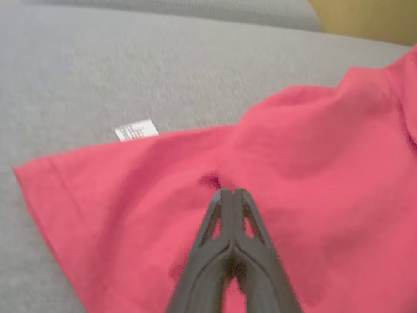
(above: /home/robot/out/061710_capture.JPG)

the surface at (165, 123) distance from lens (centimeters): 22.1
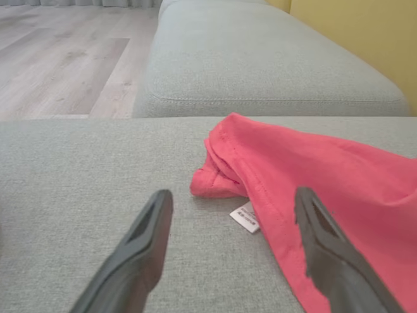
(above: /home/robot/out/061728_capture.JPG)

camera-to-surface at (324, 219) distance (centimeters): 8.6
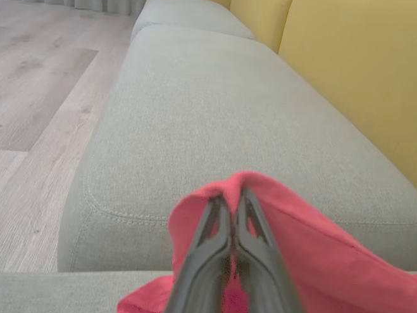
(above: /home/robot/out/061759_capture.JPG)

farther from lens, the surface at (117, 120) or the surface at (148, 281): surface at (117, 120)
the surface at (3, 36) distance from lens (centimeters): 202.7
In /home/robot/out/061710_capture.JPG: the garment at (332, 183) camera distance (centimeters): 16.5
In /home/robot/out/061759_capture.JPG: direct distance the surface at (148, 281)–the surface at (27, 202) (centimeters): 70.6
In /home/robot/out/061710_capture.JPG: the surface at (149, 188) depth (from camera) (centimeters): 17.1
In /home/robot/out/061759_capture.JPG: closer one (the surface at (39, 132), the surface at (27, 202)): surface at (27, 202)
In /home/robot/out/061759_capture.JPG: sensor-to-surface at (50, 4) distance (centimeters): 311.0
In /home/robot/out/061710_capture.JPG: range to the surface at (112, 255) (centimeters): 14.6
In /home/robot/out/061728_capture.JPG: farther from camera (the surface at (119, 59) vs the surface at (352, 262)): surface at (119, 59)
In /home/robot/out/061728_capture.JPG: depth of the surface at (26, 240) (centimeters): 22.5
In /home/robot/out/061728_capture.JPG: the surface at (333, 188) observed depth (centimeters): 20.4
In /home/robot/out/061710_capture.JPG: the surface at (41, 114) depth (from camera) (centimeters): 20.9
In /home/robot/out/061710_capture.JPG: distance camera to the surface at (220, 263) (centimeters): 7.3
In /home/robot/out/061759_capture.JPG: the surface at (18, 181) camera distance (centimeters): 90.4
